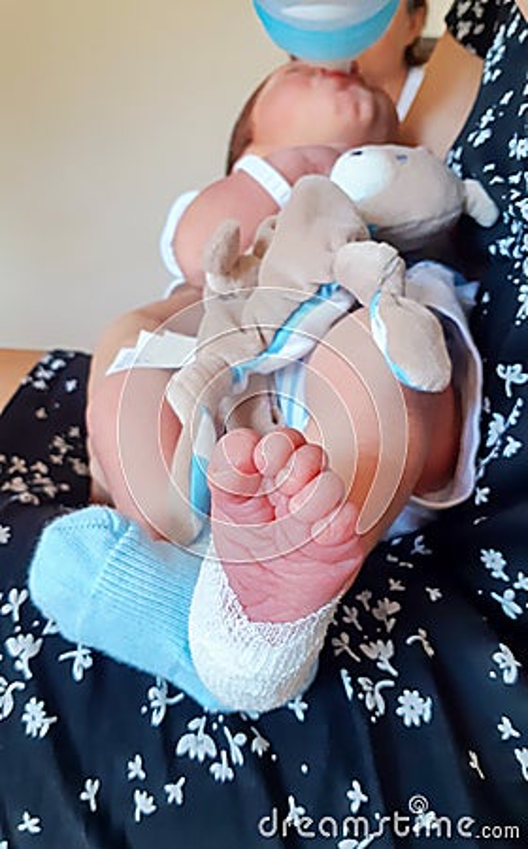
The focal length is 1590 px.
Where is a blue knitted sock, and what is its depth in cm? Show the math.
Location: (119, 593)
Opposite edges: (48, 525), (219, 706)
Apparent size = √((219 − 48)² + (706 − 525)²) = 249 px
Physical size ≈ 7.0 cm
Distance = focal length × physical size ÷ apparent size = 1590 × 7.0 ÷ 249 = 44.7 cm
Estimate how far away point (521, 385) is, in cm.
47.4
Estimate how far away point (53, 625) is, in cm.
45.1
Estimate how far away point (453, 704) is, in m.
0.446
